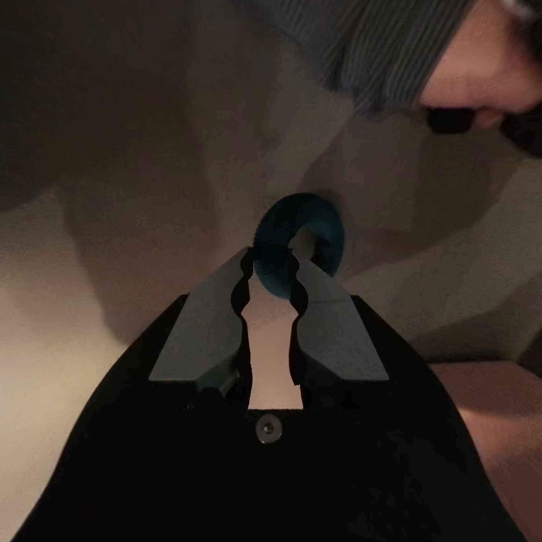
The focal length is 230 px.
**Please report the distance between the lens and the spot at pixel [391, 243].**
201 mm

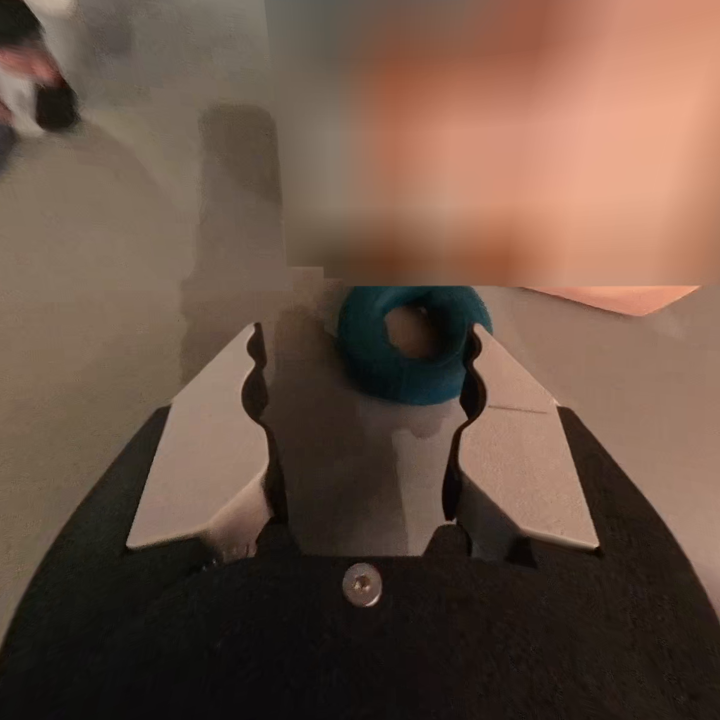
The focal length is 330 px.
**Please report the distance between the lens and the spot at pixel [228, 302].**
180 mm

